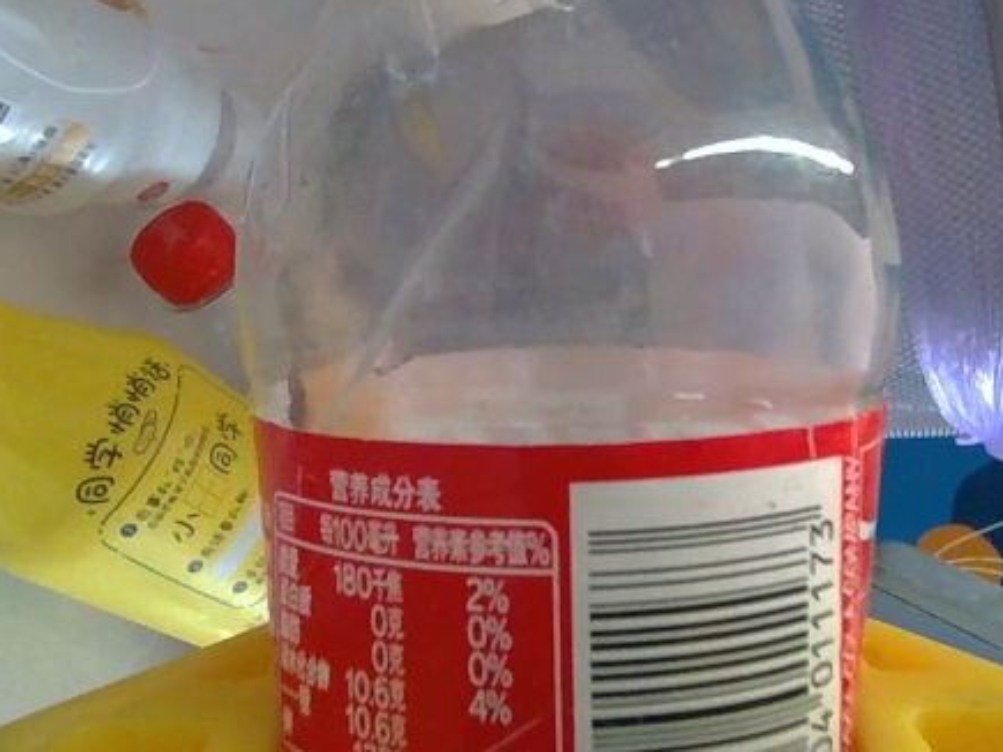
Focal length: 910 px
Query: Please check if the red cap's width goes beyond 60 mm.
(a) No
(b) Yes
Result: a
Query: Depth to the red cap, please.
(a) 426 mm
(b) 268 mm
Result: b
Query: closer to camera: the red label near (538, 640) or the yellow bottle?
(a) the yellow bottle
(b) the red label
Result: b
